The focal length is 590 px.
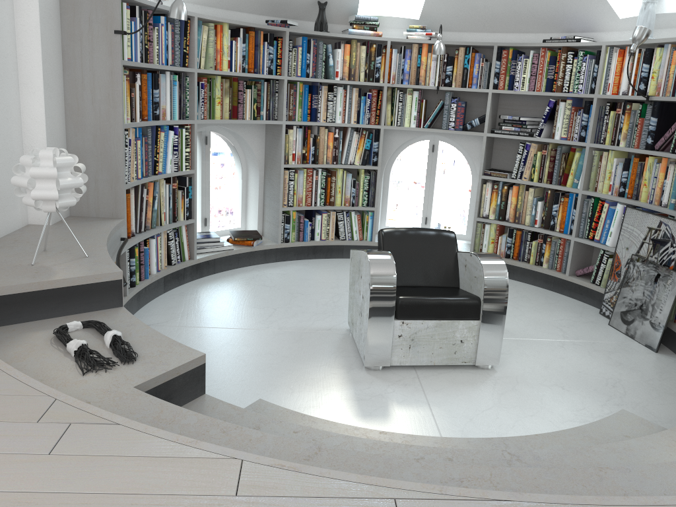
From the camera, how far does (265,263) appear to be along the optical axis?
5.33m

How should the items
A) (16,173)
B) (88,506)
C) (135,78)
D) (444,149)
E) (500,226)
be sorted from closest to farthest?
(88,506) → (16,173) → (135,78) → (500,226) → (444,149)

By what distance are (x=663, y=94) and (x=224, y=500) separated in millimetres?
4146

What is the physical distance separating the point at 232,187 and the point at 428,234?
2285 cm

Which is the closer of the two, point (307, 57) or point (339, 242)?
point (307, 57)

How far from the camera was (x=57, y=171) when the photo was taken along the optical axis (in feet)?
8.72

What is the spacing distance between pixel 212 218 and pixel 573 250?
21933mm

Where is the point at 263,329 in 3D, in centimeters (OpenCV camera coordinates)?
(-50, 62, 388)

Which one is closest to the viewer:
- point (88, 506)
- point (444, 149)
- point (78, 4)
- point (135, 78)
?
point (88, 506)

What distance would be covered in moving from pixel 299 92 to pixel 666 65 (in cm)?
286

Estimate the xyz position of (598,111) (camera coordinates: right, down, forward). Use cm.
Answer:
(206, -98, 462)

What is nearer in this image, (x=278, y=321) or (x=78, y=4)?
(x=78, y=4)

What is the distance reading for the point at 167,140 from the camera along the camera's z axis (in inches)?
166

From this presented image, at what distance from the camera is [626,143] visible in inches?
175

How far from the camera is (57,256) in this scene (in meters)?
2.84

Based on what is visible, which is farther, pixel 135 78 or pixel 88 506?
pixel 135 78

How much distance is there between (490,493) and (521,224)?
4.17m

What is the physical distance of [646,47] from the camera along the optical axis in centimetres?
444

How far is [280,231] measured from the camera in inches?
210

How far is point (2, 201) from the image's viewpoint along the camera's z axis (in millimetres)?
3106

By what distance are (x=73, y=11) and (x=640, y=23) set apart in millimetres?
3870

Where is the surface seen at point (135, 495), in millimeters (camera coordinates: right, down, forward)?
(-430, 549, 1238)

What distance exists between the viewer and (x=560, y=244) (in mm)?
4986
